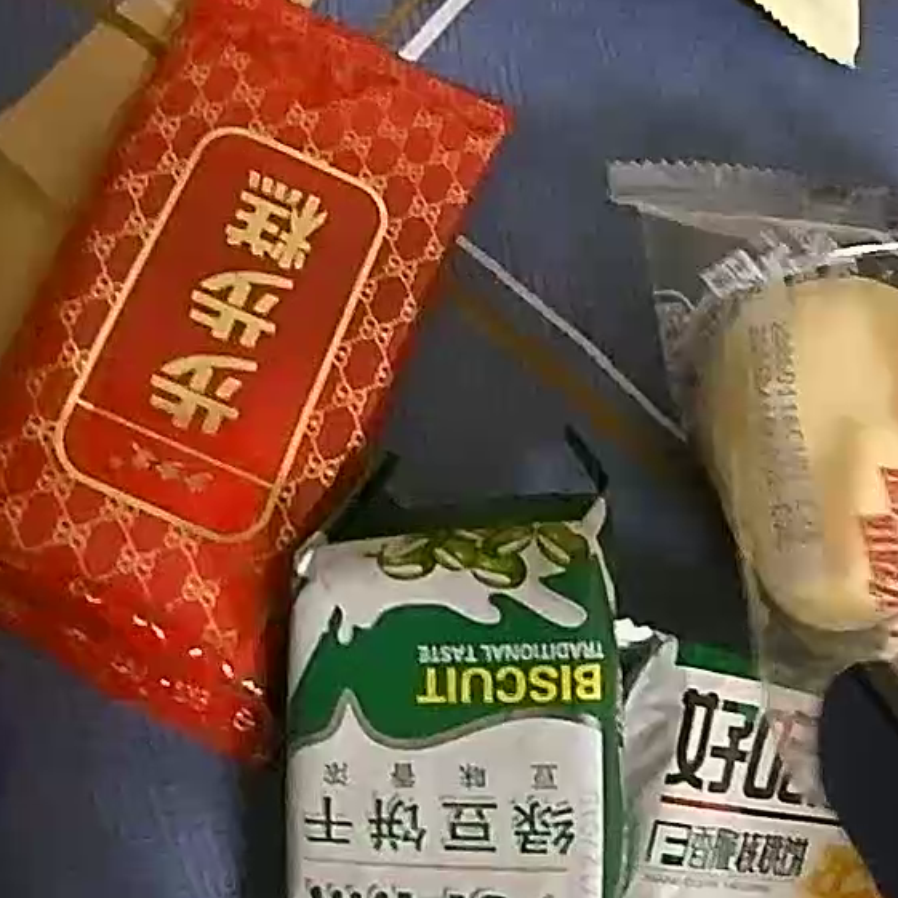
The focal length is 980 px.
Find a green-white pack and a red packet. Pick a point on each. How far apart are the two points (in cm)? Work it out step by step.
Green-white pack: pixel (455, 647), depth: about 11.4 cm
Red packet: pixel (188, 386), depth: about 13.5 cm
Difference across the image: about 4.8 cm
Depth difference = 13.5 - 11.4 = 2.1 cm
Total distance = sqrt(difference across the image^2 + depth difference^2) = sqrt(4.8^2 + 2.1^2) = 5.2 cm
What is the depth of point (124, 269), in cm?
13.7
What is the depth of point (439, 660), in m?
0.114
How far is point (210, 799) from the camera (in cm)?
13.0
